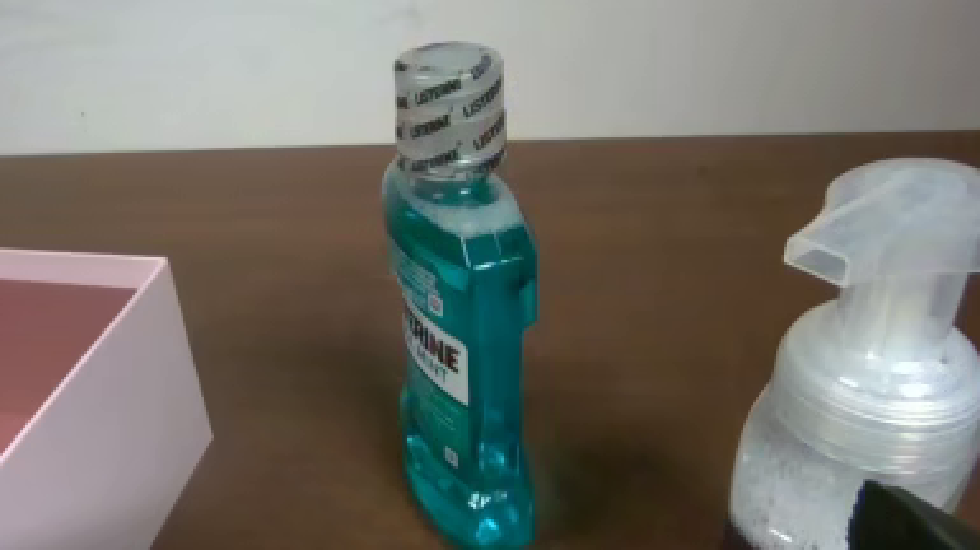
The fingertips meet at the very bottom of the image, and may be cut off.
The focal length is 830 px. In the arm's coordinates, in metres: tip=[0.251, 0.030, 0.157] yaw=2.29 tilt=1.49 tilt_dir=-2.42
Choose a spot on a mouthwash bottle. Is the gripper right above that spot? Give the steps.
Mouthwash bottle: at (456, 227)
Going straight down, the gripper lands: below the image
Offset right in the image ≈ 0.016 m
Offset up in the image ≈ 0.144 m
Image right, in the arm's axes = (cos(yaw), sin(yaw)) = (cos(2.29), sin(2.29)) = (-0.659, 0.752)
Image up, in the arm's axes = (-sin(yaw), cos(yaw)) = (-0.752, -0.659)
Move = offset right · image right + offset up · image up = 0.016 · (-0.659, 0.752) + 0.144 · (-0.752, -0.659) = (-0.119, -0.083) m
Goal = tip + move = (0.251, 0.030) + (-0.119, -0.083) = (0.132, -0.053) m
Length of the move = √((-0.119)² + (-0.083)²) = 0.145 m
Lined up (within 0.02 m)? 0.145 ≥ 0.02, so no
